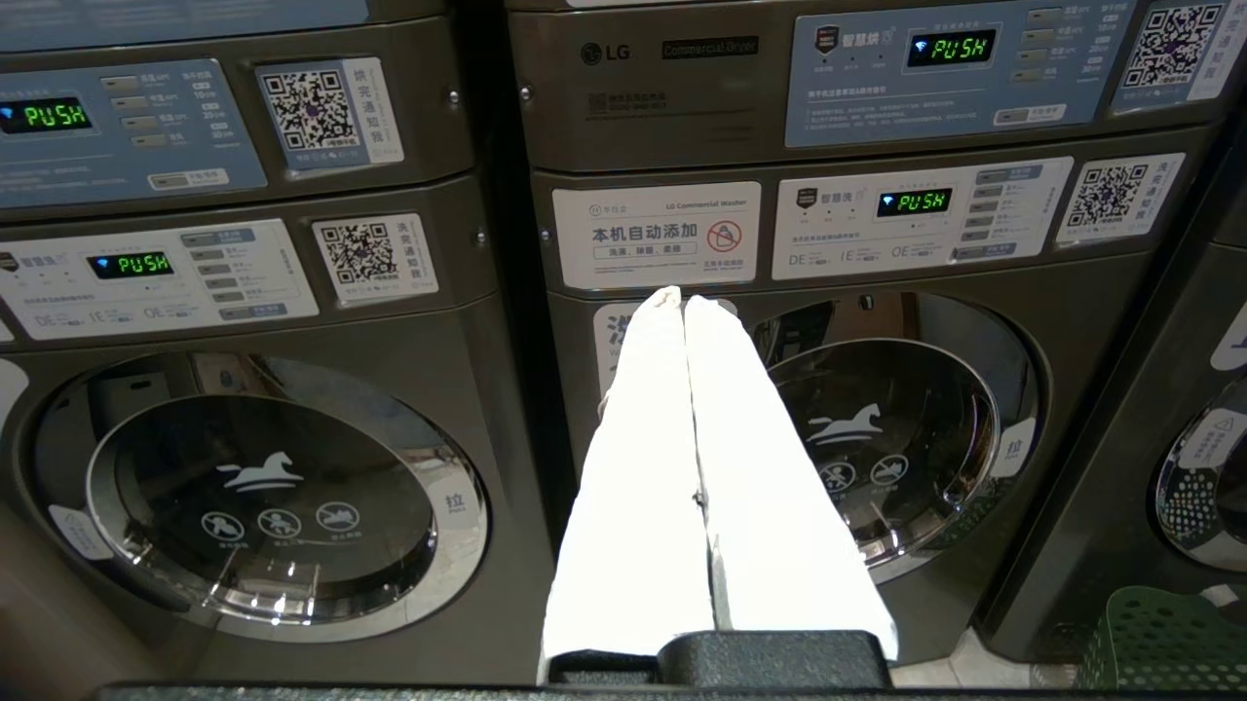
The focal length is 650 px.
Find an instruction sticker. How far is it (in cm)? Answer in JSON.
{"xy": [647, 237], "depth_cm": 61.2}
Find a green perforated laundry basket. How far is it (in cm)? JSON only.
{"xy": [1166, 645], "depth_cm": 99.0}
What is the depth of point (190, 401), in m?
0.709
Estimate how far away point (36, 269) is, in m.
0.587
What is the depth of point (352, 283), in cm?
62.4
